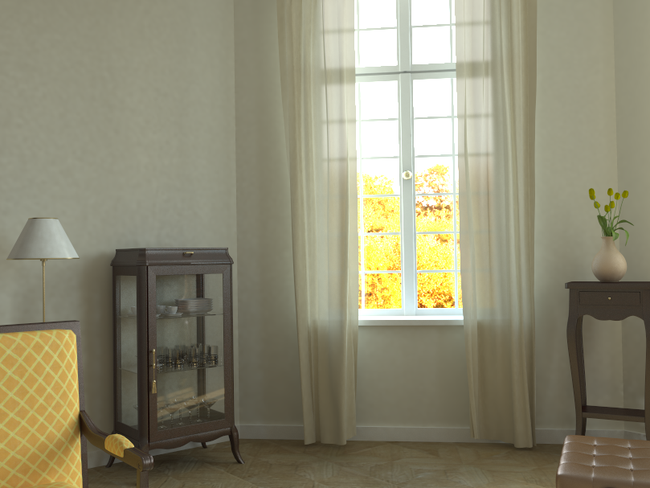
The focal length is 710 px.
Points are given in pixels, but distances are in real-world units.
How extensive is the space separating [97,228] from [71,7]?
1.42 meters

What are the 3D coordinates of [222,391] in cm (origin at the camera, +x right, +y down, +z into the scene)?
(-65, 93, 450)

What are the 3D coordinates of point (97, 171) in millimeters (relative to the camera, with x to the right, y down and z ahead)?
(-1473, -468, 4591)

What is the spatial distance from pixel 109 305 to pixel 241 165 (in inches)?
55.1

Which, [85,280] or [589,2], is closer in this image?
[85,280]

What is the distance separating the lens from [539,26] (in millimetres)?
5010

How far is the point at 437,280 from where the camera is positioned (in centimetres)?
538

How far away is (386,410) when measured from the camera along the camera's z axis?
16.7ft

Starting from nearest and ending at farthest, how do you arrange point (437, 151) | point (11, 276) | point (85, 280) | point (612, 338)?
point (11, 276) < point (85, 280) < point (612, 338) < point (437, 151)

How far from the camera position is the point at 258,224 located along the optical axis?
5217mm

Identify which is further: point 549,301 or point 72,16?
point 549,301

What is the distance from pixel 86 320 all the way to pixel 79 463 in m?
2.09

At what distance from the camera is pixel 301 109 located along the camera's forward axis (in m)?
5.05

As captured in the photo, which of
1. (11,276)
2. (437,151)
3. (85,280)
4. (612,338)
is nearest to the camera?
(11,276)

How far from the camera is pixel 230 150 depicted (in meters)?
5.22

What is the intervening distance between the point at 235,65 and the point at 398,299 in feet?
7.00

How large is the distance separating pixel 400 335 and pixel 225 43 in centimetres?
248

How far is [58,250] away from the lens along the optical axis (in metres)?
3.83

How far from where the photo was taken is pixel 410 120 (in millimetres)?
5386

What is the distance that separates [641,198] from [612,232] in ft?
1.58

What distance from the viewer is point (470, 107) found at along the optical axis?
194 inches

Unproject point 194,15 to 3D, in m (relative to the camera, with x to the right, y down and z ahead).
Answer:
(-0.93, -1.63, 5.06)
